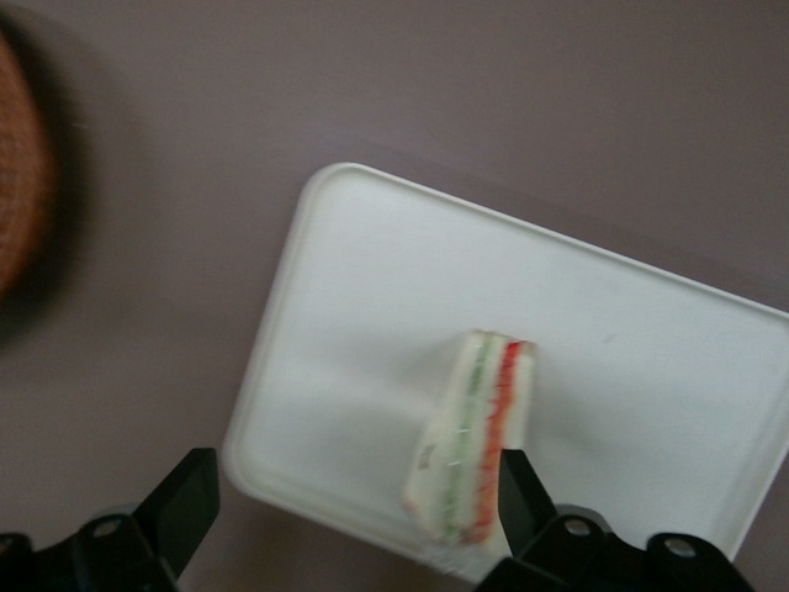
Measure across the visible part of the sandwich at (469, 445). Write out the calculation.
True span: about 14.4 cm
Edges: (440, 542), (503, 336)
Span in pixels = sqrt((503 - 440)^2 + (542 - 336)^2) = 215 px
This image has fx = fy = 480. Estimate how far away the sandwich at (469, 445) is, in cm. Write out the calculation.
Distance = focal length * true span / span in pixels = 480 * 14.4 / 215 = 32.1 cm
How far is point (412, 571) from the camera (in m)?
0.375
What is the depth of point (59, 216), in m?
0.369
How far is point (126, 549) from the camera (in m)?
0.097
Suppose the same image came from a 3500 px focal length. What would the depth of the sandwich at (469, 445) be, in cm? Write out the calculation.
Distance = focal length * true span / span in pixels = 3500 * 14.4 / 215 = 234.4 cm
